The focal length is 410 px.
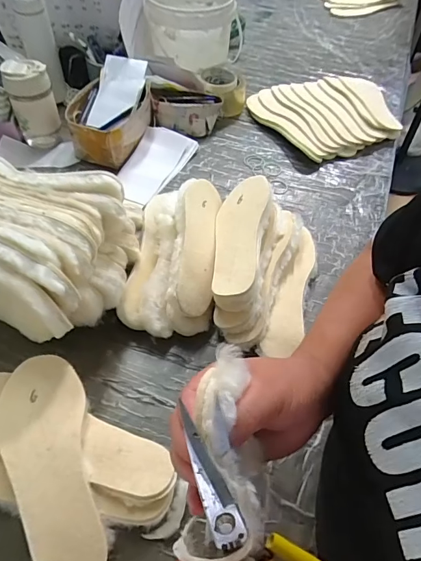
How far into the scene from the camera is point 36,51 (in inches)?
35.99

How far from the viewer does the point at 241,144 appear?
0.929m

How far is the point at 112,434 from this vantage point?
1.639ft

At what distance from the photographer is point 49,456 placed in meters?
0.454

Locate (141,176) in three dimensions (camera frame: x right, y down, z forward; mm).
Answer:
(-140, -214, 852)

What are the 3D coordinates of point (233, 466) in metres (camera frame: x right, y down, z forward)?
(0.013, 0.106, 0.233)

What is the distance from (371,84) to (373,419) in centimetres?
109.6

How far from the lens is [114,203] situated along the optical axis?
57.2 cm

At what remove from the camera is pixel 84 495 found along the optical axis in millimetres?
442

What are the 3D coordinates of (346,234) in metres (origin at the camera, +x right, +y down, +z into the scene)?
(0.254, -0.086, 0.754)

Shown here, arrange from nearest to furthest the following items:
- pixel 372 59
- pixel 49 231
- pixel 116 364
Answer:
pixel 49 231, pixel 116 364, pixel 372 59

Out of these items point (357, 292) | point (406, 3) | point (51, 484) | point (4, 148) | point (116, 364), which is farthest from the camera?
point (406, 3)

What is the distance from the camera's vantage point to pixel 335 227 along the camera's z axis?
0.768m

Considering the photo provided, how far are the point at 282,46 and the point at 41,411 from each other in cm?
119.4

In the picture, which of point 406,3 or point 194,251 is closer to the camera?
point 194,251

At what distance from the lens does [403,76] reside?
1114mm

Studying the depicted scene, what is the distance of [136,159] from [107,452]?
591mm

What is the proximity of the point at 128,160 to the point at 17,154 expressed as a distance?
232 millimetres

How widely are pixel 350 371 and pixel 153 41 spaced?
0.917 metres

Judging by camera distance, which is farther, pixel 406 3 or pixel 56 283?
pixel 406 3

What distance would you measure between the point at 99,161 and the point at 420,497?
79.5cm

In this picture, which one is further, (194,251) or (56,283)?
(194,251)

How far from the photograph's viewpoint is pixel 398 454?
237 mm
